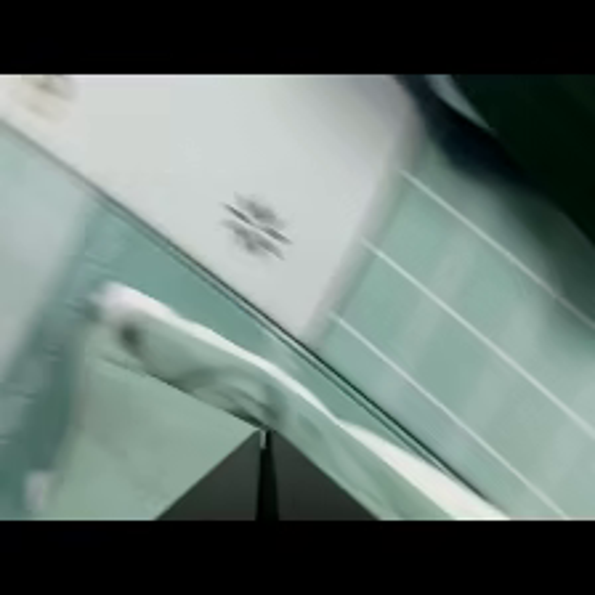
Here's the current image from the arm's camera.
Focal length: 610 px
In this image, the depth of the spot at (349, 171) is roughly 41.5 cm.
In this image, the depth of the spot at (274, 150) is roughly 41.9 cm.
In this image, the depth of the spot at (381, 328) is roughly 40.8 cm.
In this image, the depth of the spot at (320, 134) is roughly 41.7 cm.
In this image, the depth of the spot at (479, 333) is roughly 40.3 cm.
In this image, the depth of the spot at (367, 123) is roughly 41.5 cm.
